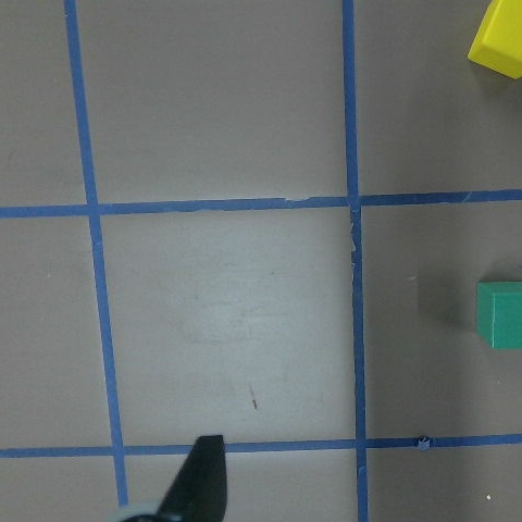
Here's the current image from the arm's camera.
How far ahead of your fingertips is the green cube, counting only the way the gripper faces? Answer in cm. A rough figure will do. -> 27
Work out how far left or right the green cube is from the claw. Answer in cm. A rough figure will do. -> right: 13
